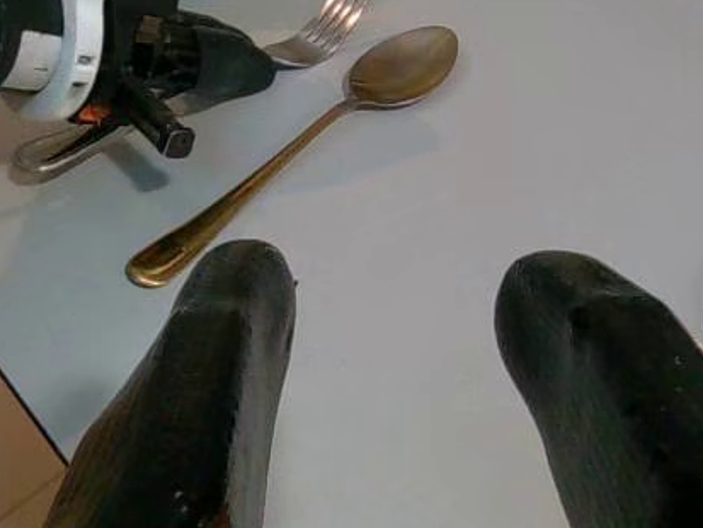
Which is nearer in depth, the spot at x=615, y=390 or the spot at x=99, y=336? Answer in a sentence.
The spot at x=615, y=390 is closer to the camera.
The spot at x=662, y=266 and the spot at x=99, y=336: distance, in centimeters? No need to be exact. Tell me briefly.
About 20 cm.
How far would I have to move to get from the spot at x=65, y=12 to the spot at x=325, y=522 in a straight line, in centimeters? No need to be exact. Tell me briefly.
Close to 18 cm.
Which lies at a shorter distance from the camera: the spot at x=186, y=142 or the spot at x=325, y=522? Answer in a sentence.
That's the spot at x=325, y=522.
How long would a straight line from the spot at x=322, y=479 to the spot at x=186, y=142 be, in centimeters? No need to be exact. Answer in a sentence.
It comes to 14 cm.
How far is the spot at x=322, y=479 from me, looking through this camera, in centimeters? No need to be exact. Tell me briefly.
Somewhere near 20 cm.
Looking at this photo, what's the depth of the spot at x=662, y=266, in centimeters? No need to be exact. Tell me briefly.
25 cm or so.
